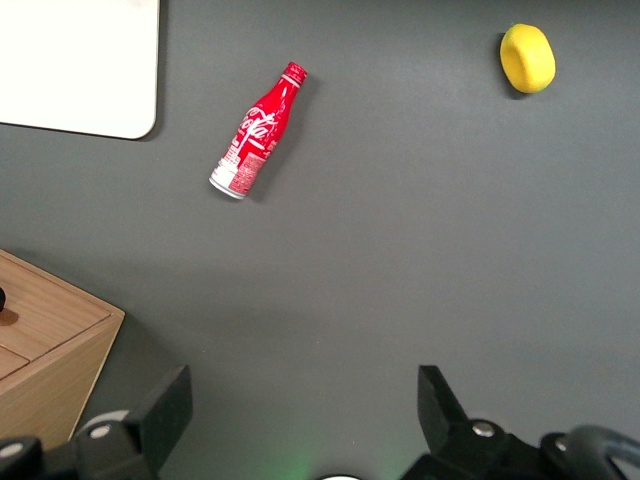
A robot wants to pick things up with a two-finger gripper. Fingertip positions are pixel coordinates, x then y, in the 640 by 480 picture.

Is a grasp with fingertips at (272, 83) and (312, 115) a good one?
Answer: No

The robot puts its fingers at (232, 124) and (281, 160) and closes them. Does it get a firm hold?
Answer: Yes

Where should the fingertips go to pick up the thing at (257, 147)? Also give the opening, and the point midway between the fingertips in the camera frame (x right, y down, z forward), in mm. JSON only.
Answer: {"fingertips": [[241, 116], [285, 146]], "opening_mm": 70, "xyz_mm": [-81, -145, 514]}

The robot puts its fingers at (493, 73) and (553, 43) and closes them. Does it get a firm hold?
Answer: Yes

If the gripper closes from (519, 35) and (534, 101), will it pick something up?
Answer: No

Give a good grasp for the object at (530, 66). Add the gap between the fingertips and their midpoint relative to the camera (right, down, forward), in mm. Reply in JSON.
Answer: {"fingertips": [[493, 75], [556, 47]], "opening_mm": 82, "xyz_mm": [252, -225, 482]}

